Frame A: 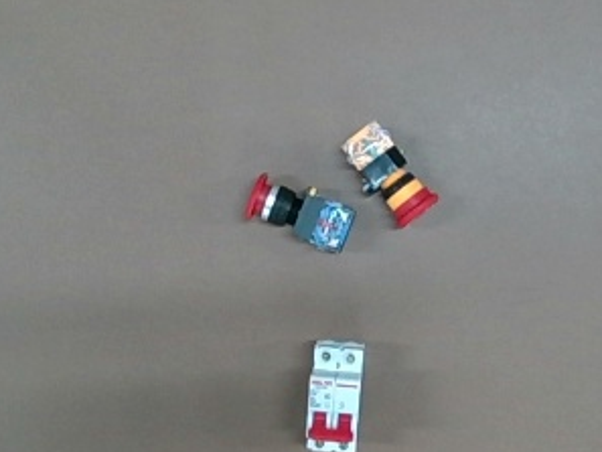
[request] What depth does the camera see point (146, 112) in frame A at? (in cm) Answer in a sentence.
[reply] The photo places point (146, 112) in frame A at a depth of 62 cm.
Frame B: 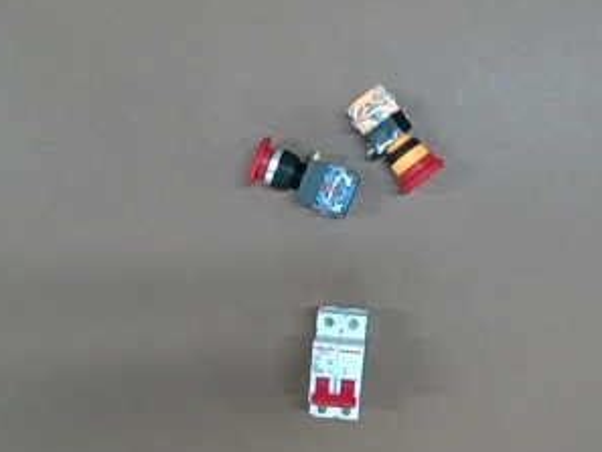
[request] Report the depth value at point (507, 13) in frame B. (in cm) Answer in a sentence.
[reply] Point (507, 13) in frame B appears at a camera distance of 57 cm.
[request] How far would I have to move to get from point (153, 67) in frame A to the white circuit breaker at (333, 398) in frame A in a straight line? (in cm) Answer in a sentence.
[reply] The 3D distance between point (153, 67) in frame A and the white circuit breaker at (333, 398) in frame A comes to 28 cm.
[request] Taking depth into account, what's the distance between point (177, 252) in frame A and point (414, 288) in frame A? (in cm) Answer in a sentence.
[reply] Taking depth into account, point (177, 252) in frame A and point (414, 288) in frame A are 18 cm apart.
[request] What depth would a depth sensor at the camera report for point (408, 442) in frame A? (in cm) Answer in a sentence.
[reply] Looking through the camera, point (408, 442) in frame A is about 60 cm away.
